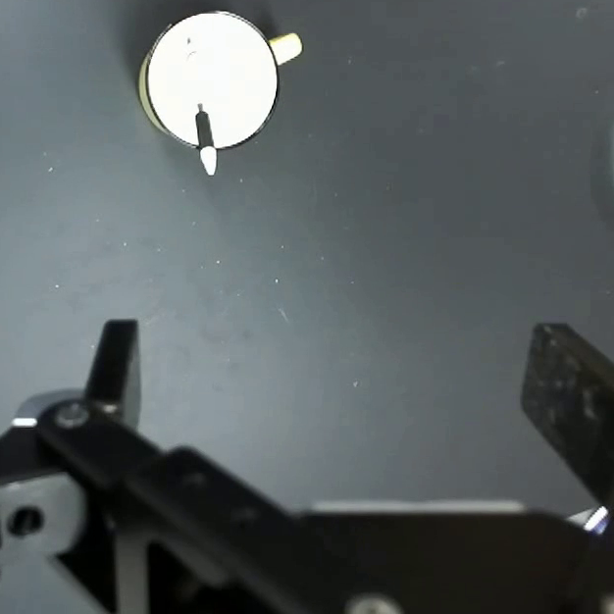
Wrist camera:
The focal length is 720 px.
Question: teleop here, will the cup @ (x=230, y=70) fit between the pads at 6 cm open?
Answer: no

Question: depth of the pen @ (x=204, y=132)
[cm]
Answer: ~50.0 cm

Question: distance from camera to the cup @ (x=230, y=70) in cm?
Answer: ~50.3 cm

